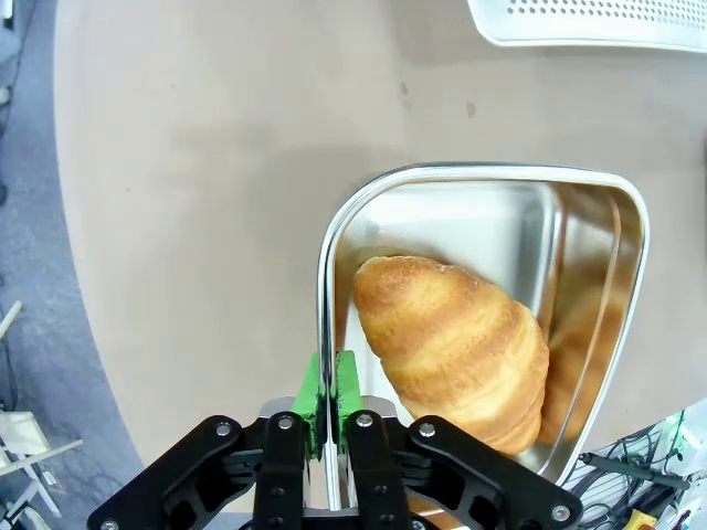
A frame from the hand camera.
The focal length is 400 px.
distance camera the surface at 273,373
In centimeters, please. 35.7 cm.
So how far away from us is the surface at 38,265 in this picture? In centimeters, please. 122.6 cm.
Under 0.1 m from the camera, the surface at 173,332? Nope.
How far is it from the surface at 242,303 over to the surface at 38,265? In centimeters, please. 141.2 cm.
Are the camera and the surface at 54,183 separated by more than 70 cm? Yep.
